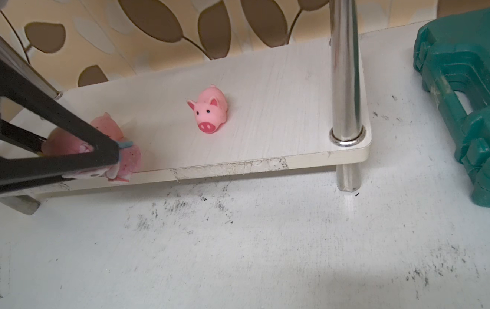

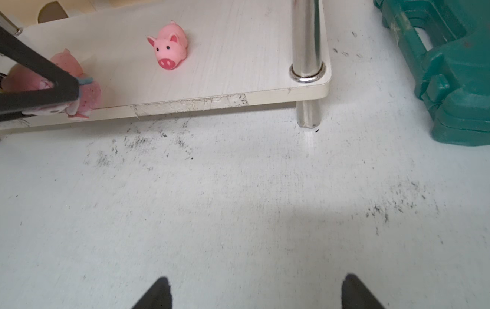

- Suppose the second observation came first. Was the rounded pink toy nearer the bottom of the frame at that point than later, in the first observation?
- no
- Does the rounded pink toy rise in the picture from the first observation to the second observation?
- yes
